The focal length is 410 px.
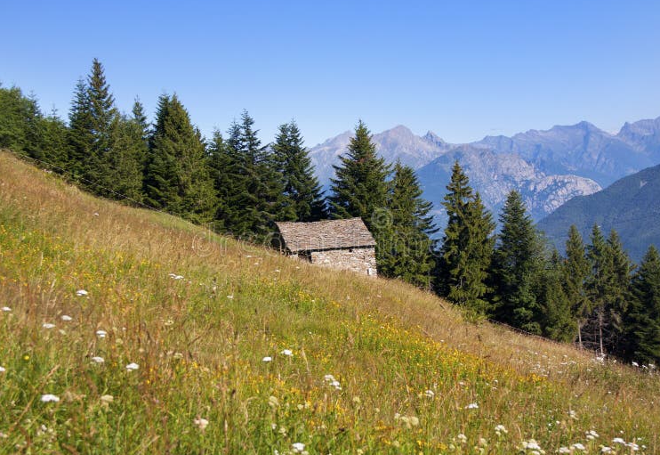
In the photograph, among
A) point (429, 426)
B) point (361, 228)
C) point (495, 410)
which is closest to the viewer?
point (429, 426)

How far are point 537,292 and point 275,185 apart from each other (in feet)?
103

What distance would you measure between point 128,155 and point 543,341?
36.0 m

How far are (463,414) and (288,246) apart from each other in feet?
96.2

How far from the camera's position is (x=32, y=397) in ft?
6.54

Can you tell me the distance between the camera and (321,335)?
224 inches

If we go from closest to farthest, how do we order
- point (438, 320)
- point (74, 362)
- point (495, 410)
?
point (74, 362) < point (495, 410) < point (438, 320)

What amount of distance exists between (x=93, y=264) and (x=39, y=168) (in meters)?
16.7

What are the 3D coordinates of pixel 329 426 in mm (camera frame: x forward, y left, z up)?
(2537, 3, -1232)

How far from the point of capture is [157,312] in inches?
174

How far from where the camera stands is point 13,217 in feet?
21.2

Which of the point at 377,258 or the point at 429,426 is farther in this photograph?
the point at 377,258

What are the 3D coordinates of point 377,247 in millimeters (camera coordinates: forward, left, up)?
(39929, -4621, -1995)

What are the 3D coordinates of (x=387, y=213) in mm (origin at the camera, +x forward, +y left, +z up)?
(41883, -5837, 1441)

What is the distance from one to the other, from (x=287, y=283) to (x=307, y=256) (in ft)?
82.7

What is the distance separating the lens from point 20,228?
245 inches

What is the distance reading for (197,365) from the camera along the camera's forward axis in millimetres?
2928

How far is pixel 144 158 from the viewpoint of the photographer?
138 ft

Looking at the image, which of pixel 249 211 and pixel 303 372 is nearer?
pixel 303 372

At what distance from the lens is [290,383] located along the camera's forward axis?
3442 mm

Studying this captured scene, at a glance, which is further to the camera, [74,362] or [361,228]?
[361,228]

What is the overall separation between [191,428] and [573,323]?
5270 cm

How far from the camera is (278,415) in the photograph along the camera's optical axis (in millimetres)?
2526
